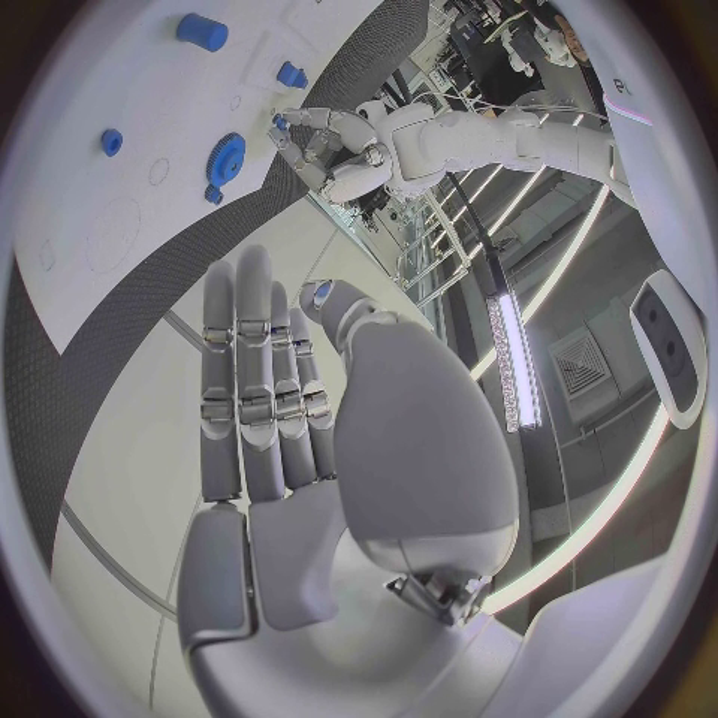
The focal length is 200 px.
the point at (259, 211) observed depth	0.42 m
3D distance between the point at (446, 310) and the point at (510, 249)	1.16 m
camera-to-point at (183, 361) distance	0.84 m
